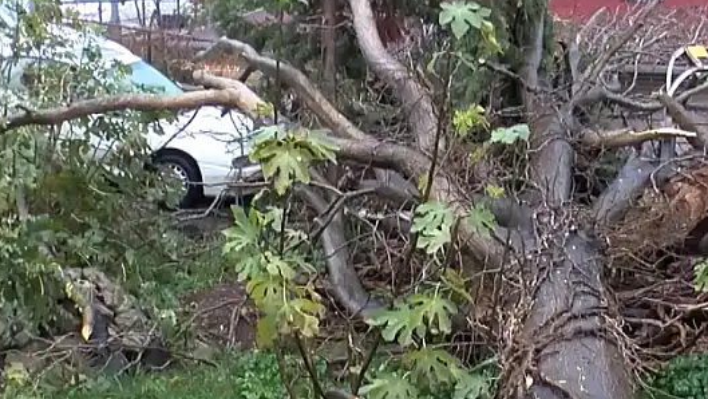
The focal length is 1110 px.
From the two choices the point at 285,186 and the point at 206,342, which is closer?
the point at 285,186

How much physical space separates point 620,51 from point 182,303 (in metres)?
3.65

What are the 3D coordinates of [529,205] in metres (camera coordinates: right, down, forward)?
(0.94, 0.03, 5.92)

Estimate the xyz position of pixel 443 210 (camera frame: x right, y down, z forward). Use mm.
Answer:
(343, 43, 4235)

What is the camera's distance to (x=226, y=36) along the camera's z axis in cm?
878

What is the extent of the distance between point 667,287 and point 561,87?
5.89 ft

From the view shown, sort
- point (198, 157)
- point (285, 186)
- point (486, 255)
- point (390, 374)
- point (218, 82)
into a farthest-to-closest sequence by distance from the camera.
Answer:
1. point (198, 157)
2. point (218, 82)
3. point (486, 255)
4. point (390, 374)
5. point (285, 186)

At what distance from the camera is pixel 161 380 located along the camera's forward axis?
6.71 m

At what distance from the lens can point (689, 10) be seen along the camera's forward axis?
35.0 feet

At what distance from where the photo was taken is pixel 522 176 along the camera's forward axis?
6.25 meters

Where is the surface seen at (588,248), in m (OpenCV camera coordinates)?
(1.16, 0.24, 5.44)

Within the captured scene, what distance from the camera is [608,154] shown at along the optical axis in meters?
7.60

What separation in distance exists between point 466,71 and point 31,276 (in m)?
2.93

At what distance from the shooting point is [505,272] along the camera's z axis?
16.7 ft

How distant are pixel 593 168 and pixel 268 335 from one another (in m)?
3.92

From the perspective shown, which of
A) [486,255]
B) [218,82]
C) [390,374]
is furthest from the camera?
[218,82]

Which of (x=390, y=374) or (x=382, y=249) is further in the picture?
(x=382, y=249)

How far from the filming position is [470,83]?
6992 millimetres

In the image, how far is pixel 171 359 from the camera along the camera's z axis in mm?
7154

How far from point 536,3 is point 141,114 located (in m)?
2.79

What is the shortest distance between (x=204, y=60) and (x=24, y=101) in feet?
4.19

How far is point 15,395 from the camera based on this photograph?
19.9 ft

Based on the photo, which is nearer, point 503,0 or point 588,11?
point 503,0
